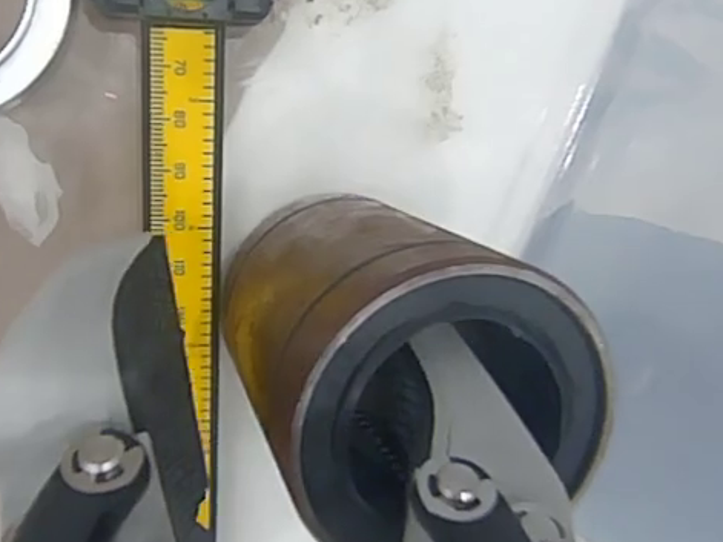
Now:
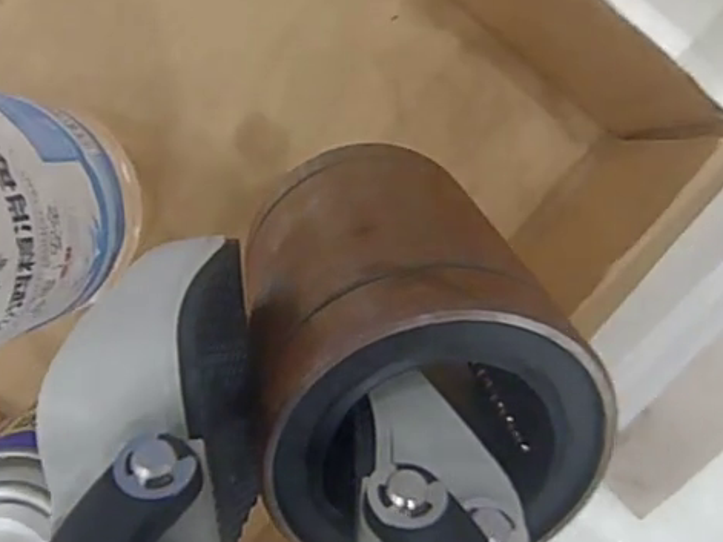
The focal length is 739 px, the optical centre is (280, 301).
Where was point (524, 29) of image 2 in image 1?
out of view
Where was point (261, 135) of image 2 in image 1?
out of view
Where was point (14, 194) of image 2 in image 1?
out of view
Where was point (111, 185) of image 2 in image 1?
out of view
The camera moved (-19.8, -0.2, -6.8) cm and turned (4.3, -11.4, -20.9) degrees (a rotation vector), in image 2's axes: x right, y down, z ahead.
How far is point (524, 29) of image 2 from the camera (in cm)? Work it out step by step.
Match in image 1: out of view, so can't triangulate
Estimated depth ~ 20.3 cm
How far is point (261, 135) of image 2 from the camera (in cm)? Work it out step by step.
Match in image 1: out of view, so can't triangulate
Estimated depth ~ 23.6 cm
